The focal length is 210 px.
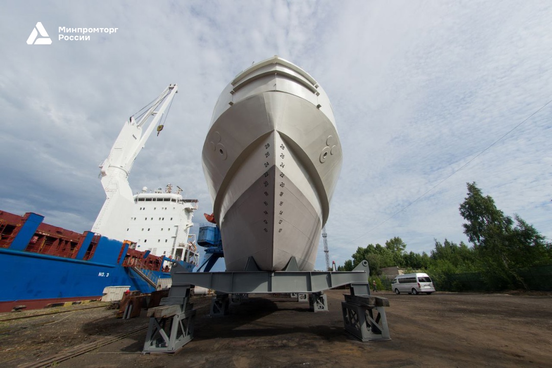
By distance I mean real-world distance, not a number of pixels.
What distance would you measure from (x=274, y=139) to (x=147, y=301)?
1054cm

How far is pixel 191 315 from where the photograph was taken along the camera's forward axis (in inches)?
192

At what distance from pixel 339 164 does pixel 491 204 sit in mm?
26804

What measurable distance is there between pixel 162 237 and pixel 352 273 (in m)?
26.7

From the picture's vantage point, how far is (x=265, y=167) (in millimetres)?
4445

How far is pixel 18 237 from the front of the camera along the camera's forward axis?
30.3ft

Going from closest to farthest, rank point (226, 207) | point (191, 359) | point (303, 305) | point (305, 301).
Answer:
point (191, 359), point (226, 207), point (303, 305), point (305, 301)

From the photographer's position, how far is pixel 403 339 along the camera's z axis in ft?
14.7

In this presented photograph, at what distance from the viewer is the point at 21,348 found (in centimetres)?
433

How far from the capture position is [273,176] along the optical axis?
4.34m

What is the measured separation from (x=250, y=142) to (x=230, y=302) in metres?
11.6

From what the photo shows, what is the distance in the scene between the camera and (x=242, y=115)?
461 cm

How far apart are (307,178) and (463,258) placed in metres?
52.9

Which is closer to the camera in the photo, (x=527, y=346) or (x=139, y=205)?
(x=527, y=346)

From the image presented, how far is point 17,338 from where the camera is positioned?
16.6 ft

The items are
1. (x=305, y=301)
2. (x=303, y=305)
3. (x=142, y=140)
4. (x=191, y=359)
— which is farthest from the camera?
(x=142, y=140)

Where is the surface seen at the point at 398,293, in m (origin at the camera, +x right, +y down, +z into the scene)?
(11.29, 10.06, 19.30)

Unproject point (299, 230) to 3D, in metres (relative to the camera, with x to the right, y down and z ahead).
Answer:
(0.58, 1.12, 5.09)

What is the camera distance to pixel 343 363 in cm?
325

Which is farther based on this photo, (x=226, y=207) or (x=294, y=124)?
(x=226, y=207)

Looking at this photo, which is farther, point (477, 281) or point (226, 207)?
point (477, 281)

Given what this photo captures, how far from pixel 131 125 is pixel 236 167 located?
23458 millimetres

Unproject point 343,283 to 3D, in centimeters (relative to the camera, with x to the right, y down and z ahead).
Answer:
(165, 245, 513)
